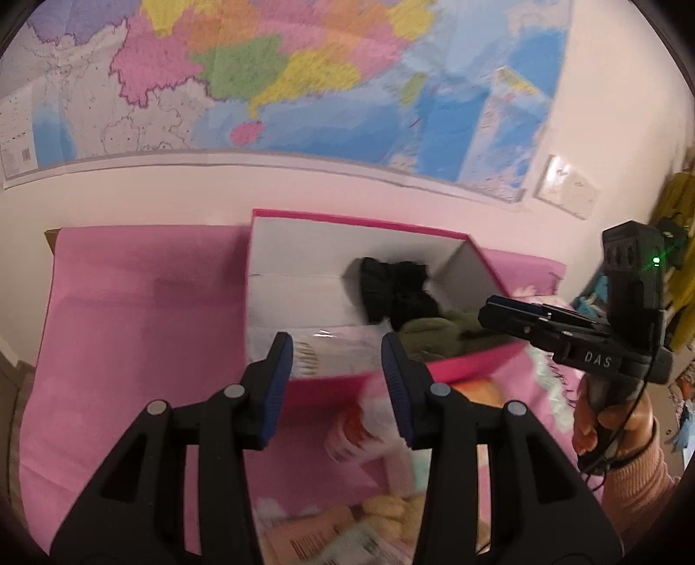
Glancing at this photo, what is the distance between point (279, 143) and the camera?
0.853ft

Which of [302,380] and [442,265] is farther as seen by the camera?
[442,265]

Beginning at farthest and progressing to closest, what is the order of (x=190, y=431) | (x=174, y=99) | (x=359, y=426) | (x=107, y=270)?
(x=107, y=270)
(x=174, y=99)
(x=359, y=426)
(x=190, y=431)

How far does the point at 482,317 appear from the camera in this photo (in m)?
0.17

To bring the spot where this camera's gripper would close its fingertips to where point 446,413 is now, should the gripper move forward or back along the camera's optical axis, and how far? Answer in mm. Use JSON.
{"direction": "back", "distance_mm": 65}

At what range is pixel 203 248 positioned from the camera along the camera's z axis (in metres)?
0.30

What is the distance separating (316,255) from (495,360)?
22.8 centimetres

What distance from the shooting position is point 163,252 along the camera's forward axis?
0.28m

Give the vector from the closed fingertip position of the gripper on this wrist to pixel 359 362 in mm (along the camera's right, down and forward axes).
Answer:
(22, 54, 127)

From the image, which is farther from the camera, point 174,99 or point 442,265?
point 442,265

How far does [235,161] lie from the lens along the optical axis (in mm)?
263

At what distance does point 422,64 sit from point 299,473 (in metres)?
0.41

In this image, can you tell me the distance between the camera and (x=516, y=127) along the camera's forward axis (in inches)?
10.64

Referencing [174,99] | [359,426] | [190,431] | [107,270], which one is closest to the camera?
[190,431]

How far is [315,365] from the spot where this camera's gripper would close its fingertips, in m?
0.13

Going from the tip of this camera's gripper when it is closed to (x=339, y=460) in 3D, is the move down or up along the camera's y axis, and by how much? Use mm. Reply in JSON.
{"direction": "down", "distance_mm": 119}

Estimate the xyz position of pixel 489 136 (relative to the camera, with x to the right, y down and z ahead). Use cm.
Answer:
(20.3, -18.2, 28.0)

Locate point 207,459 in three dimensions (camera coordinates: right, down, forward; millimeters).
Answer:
(-31, 44, 46)

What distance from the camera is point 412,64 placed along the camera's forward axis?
8.34 inches

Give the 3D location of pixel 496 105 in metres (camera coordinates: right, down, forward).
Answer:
(0.204, -0.216, 0.248)

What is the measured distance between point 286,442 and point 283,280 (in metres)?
0.19

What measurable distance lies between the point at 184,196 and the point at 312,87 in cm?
19.4

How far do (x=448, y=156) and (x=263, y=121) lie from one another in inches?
8.91

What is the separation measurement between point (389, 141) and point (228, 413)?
0.982 feet

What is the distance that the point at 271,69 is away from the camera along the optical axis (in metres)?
0.20

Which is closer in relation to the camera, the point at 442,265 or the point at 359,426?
the point at 359,426

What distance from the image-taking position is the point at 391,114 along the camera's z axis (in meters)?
0.25
